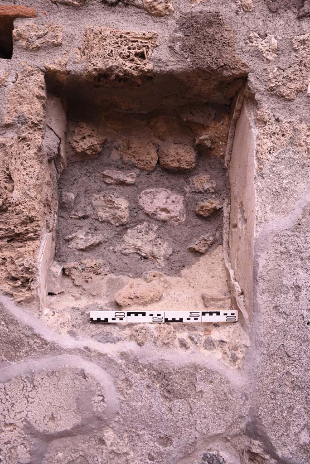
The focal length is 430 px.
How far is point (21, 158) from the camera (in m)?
1.10
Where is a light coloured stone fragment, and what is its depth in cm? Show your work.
Location: (145, 244)
Endpoints: (123, 236), (171, 253)
Span in pixels = √((171 - 123)² + (253 - 236)²) = 51 px
Real span ≈ 14.7 cm
Depth = focal length × real span / span in pixels = 430 × 14.7 / 51 = 123.9 cm
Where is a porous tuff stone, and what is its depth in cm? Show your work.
Location: (117, 52)
Endpoints: (80, 50), (151, 54)
Span in pixels = √((151 - 80)² + (54 - 50)²) = 71 px
Real span ≈ 18.5 cm
Depth = focal length × real span / span in pixels = 430 × 18.5 / 71 = 112.0 cm
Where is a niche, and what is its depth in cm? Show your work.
Location: (154, 213)
Endpoints: (154, 80), (154, 340)
Span in pixels = 340 - 80 = 260 px
Real span ≈ 75.2 cm
Depth = focal length × real span / span in pixels = 430 × 75.2 / 260 = 124.4 cm
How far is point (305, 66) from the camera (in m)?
1.13
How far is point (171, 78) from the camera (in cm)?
115.0
